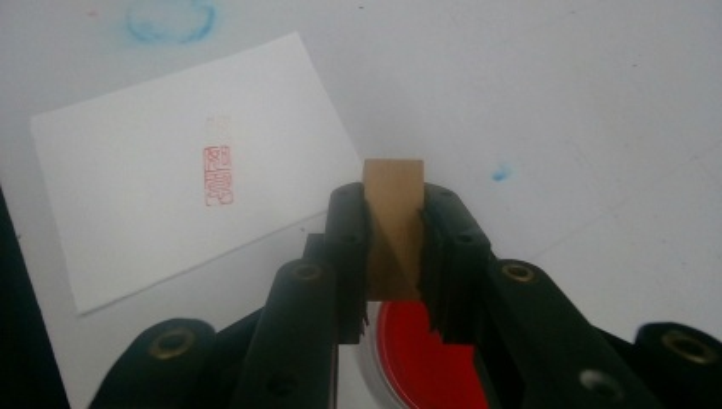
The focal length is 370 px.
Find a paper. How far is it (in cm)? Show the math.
Pixel: (191, 161)
Opposite edges: (54, 215), (342, 124)
Apparent span = sqrt((342 - 54)^2 + (215 - 124)^2) = 302 px
Actual span: about 14.5 cm
Distance from the camera = focal length * actual span / apparent span = 370 * 14.5 / 302 = 17.8 cm
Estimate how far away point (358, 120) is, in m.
0.203
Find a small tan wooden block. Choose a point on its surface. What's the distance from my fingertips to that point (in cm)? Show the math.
Where the fingertips would meet: at (389, 225), depth: about 11.2 cm
Small tan wooden block: at (392, 176), depth: about 9.8 cm
Ahead = object depth - fingertip depth = 9.8 - 11.2 = -1.4 cm
Right of the fingertips: about 0.0 cm
Down from the fingertips: about -1.4 cm
Total distance = sqrt(ahead^2 + right^2 + down^2) = sqrt((-1.4)^2 + 0.0^2 + (-1.4)^2) = 2.0 cm
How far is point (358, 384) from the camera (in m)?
0.163
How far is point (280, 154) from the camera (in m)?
0.192
